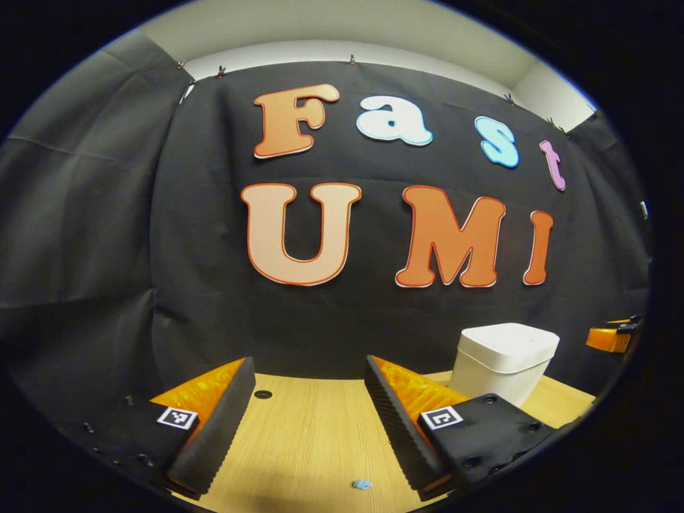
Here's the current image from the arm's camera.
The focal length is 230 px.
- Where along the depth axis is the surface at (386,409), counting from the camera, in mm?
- 92mm.
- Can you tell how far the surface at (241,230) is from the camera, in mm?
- 569mm.
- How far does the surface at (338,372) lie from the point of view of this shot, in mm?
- 640mm.
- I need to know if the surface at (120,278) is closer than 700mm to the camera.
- Yes.
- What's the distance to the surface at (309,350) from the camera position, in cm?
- 62.2cm.
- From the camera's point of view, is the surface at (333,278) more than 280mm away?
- Yes.
